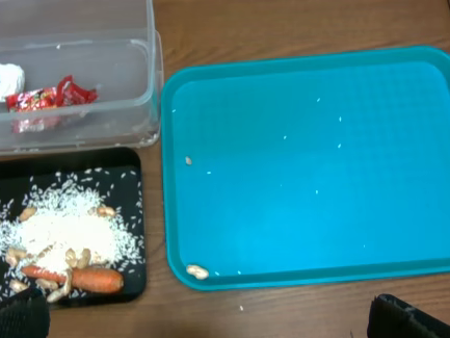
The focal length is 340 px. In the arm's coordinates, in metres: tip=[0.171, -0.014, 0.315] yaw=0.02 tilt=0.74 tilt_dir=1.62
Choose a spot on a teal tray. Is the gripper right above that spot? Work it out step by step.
Teal tray: pixel (337, 187)
Where the gripper would land: (217, 291)
Error right in the image ≈ 0.155 m
Error up in the image ≈ 0.128 m
Image right, in the arm's axes = (cos(yaw), sin(yaw)) = (cos(0.02), sin(0.02)) = (1.000, 0.020)
Image up, in the arm's axes = (-sin(yaw), cos(yaw)) = (-0.020, 1.000)
Move = error right × image right + error up × image up = 0.155 × (1.000, 0.020) + 0.128 × (-0.020, 1.000) = (0.152, 0.131) m
Target = tip + move = (0.171, -0.014) + (0.152, 0.131) = (0.323, 0.117) m
Distance to move = √(0.152² + 0.131²) = 0.201 m
Lined up (within 0.02 m)? 0.201 ≥ 0.02, so no
